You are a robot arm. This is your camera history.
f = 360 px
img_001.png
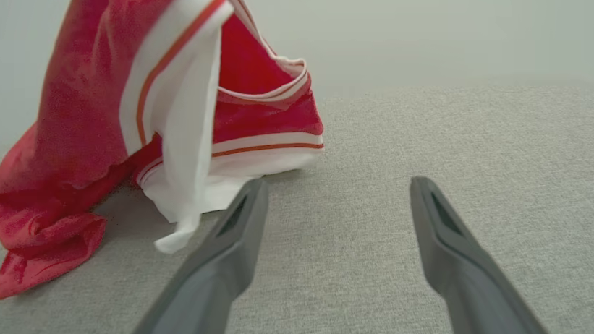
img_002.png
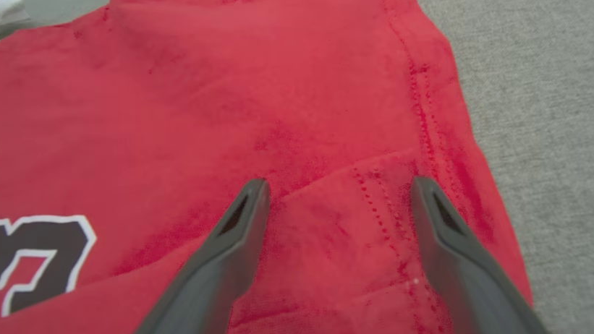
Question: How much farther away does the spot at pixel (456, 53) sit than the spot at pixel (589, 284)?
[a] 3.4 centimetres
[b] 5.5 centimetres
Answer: [b] 5.5 centimetres

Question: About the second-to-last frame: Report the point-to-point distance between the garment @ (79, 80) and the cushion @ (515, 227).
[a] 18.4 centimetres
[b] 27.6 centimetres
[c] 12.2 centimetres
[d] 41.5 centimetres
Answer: [b] 27.6 centimetres

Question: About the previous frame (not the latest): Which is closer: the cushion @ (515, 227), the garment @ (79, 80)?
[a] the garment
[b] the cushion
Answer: [a] the garment

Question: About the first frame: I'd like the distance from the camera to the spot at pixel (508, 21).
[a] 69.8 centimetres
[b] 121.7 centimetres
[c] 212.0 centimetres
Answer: [a] 69.8 centimetres

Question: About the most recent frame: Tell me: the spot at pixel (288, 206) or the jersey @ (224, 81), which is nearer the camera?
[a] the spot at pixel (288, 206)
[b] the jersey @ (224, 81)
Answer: [a] the spot at pixel (288, 206)

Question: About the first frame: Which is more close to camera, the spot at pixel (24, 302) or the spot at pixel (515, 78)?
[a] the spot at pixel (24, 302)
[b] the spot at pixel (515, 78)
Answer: [a] the spot at pixel (24, 302)

